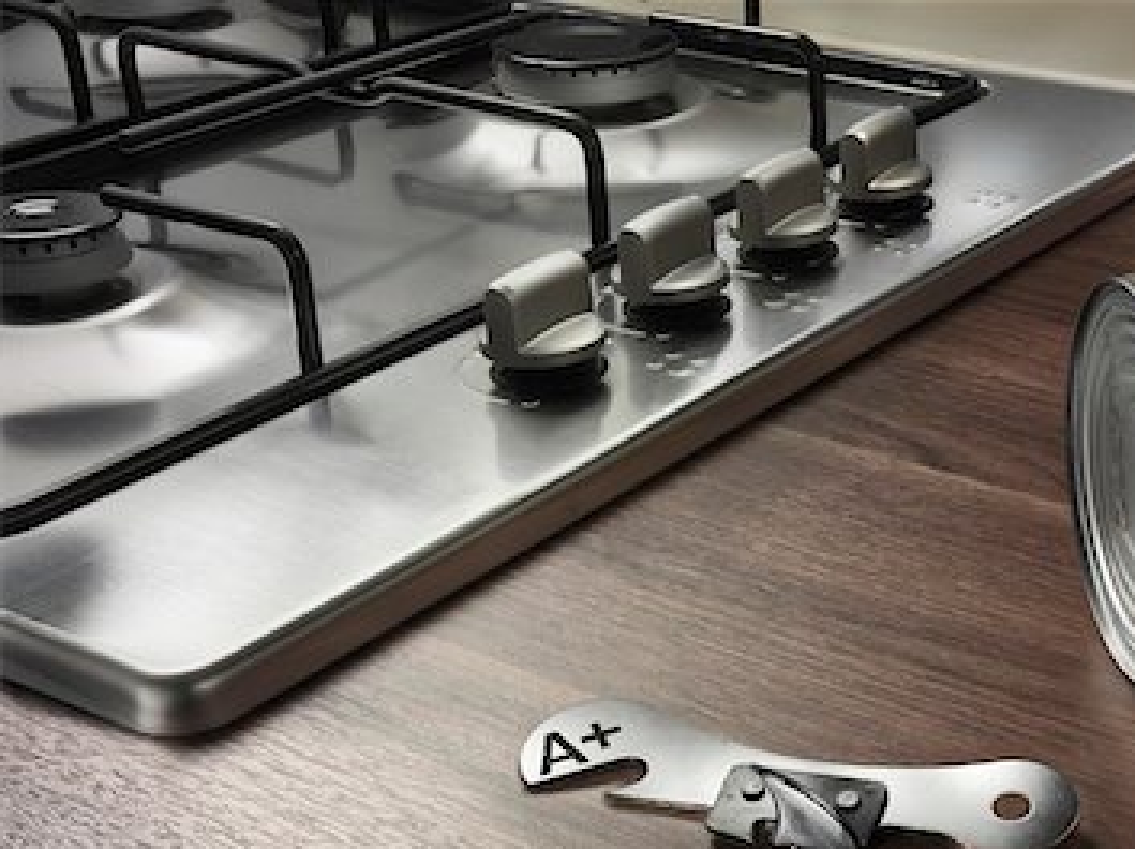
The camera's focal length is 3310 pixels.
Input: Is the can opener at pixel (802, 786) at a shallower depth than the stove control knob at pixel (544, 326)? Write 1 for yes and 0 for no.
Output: 1
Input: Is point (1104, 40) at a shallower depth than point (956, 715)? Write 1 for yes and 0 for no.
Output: 0
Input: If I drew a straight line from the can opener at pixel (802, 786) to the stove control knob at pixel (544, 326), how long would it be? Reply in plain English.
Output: The can opener at pixel (802, 786) and the stove control knob at pixel (544, 326) sit about 19.1cm from each other.
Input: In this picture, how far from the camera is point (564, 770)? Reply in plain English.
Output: The range from the camera to point (564, 770) is 65.9cm.
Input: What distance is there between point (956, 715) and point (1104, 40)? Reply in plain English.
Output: Taking depth into account, point (956, 715) and point (1104, 40) are 41.6cm apart.
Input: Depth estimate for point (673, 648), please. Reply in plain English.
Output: Point (673, 648) appears at a camera distance of 70.4cm.
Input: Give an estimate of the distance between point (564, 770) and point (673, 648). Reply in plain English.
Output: Measured in 3D, the distance from point (564, 770) to point (673, 648) is 5.4cm.
